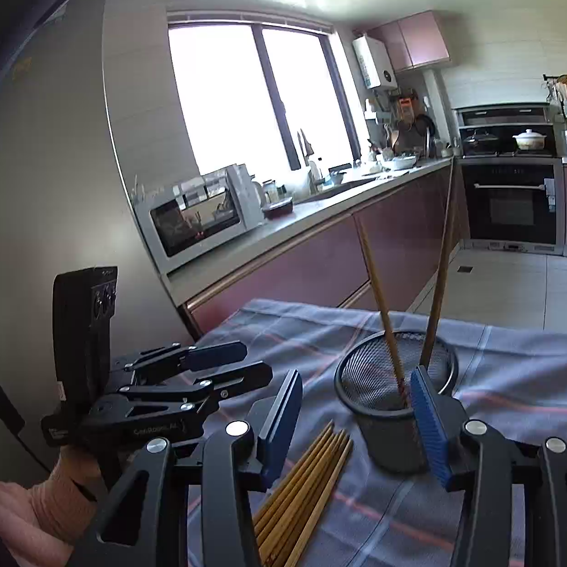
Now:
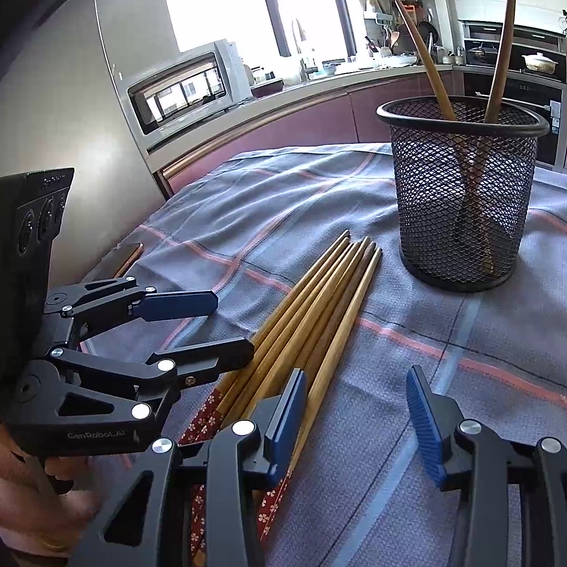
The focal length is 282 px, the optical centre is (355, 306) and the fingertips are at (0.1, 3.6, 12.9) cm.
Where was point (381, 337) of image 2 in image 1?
[346, 505]
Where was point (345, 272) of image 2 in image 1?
[327, 458]
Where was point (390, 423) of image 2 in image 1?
[346, 554]
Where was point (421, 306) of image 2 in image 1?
[372, 486]
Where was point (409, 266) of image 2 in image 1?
[369, 454]
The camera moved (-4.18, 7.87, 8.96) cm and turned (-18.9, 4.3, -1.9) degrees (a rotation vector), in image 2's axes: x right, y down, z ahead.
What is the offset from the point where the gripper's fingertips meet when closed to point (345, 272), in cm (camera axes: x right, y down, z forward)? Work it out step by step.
Same point in image 1: (327, 458)
Lens distortion: too large to triangulate
Estimated depth ≈ 17.3 cm
Right of the camera = (x − centre x) × depth ÷ focal length = (345 − 355) × 17.3 ÷ 282 = -0.6 cm
Down from the camera = (y − centre y) × depth ÷ focal length = (272 − 306) × 17.3 ÷ 282 = -2.1 cm
From the fingertips = (right, down, depth) − fingertips = (-0.6, -2.1, 17.3) − (0.1, 3.6, 12.9) = (-0.7, -5.7, 4.4) cm
Would the fingertips close on that exact spot? no
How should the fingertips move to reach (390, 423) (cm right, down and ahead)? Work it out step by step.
Same point in image 1: (346, 554)
Lens distortion: too large to triangulate
Estimated depth ≈ 11.5 cm
Right of the camera ≈ 1.6 cm
Down from the camera ≈ 5.1 cm
From the fingertips = (right, down, depth) − fingertips = (1.6, 5.1, 11.5) − (0.1, 3.6, 12.9) = (1.5, 1.5, -1.4) cm
Would the fingertips close on that exact spot? maybe
